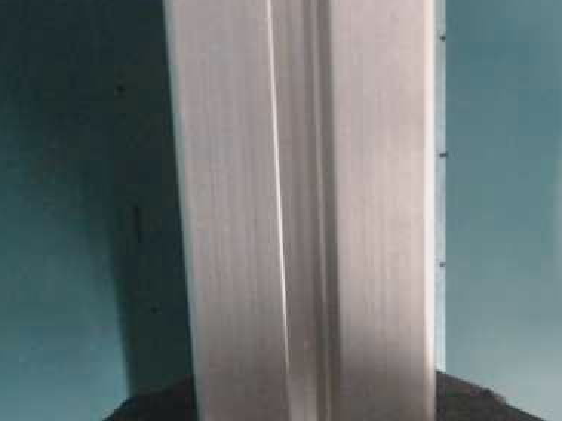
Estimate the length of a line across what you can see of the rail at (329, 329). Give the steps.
Real size ≈ 2.9 cm
Edge pixels: (191, 331), (433, 328)
Size in pixels = √((433 - 191)² + (331 - 328)²) = 242 px
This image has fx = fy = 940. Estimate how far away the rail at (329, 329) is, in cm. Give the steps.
Distance = focal length · real size / size in pixels = 940 · 2.9 / 242 = 11.3 cm
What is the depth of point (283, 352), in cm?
11.5
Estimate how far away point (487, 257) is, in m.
0.165
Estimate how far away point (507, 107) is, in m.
0.156
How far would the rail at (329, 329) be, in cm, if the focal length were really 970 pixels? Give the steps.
Distance = focal length · real size / size in pixels = 970 · 2.9 / 242 = 11.6 cm
